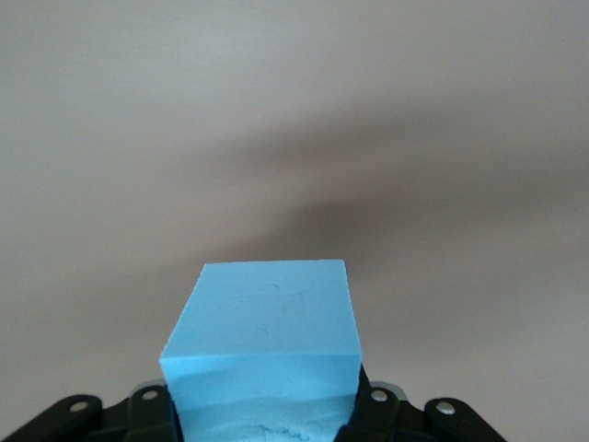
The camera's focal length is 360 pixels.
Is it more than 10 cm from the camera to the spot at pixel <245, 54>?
Yep
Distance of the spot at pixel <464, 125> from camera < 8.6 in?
Nope
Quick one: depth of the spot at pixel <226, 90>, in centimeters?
27.0
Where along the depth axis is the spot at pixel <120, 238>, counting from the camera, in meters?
0.308
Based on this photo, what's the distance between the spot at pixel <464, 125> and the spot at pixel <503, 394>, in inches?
12.3
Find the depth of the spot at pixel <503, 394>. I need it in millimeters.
403
